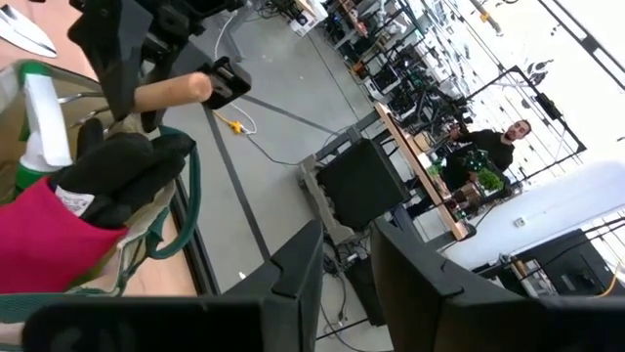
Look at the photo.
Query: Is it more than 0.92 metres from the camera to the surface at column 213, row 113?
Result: Yep.
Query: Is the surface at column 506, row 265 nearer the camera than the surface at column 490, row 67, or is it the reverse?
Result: surface at column 506, row 265
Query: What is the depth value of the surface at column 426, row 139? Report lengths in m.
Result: 2.93
